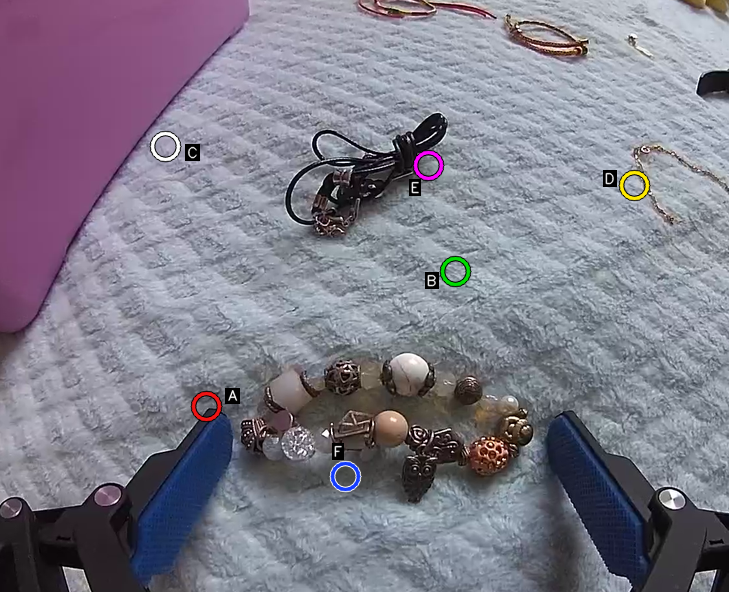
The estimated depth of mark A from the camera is 0.11m.
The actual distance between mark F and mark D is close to 0.17m.
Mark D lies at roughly 0.15m from the camera.
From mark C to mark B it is 0.16m.
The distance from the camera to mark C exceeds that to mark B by 0.05m.
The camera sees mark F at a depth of 0.10m.
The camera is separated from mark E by 0.16m.
